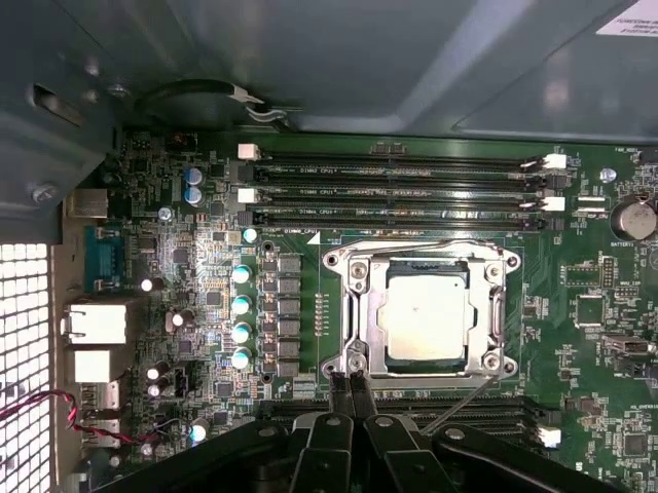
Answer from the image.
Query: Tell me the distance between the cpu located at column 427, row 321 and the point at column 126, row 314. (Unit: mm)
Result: around 141 mm
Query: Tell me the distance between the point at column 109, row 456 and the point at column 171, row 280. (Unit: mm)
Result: around 89 mm
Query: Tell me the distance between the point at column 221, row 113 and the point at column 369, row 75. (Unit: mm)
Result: around 71 mm
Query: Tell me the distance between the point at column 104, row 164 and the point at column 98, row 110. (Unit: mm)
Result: around 56 mm
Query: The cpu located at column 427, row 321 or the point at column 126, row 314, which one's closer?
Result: the point at column 126, row 314
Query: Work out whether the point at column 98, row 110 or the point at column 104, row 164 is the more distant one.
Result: the point at column 104, row 164
